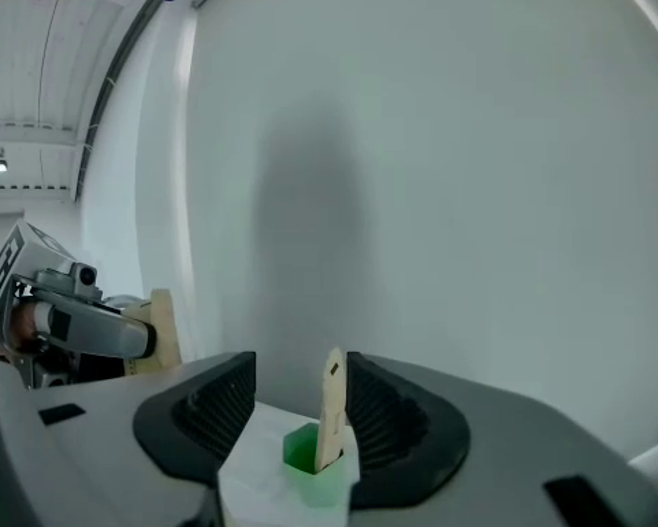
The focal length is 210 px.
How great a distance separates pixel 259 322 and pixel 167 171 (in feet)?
1.853

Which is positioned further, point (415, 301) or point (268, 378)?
point (268, 378)

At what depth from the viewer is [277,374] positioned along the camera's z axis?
449 mm

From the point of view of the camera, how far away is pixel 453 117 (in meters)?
0.264

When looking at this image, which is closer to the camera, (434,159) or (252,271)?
(434,159)

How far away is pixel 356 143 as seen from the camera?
12.98 inches

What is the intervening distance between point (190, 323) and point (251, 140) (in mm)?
571

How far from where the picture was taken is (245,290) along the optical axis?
18.25 inches

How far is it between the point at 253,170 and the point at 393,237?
33.5cm

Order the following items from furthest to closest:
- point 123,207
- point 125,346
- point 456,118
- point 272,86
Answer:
1. point 123,207
2. point 272,86
3. point 456,118
4. point 125,346

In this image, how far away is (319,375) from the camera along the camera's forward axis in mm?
405

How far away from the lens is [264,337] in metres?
0.453

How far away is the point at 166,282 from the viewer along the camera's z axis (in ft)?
1.626

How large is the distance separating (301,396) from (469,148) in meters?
0.569

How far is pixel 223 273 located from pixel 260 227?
0.572 ft

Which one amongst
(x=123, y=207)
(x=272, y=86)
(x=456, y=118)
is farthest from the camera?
(x=123, y=207)

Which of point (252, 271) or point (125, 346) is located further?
point (252, 271)

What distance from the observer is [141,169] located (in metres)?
0.425

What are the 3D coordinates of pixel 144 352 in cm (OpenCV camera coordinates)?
(-11.7, 6.1, 9.8)

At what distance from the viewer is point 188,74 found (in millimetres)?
523

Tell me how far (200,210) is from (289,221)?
0.324 metres

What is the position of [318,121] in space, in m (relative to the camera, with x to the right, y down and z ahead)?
(-0.014, -0.275, 0.351)

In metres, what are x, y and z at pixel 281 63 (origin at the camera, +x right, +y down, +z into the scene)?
(-0.098, -0.481, 0.364)
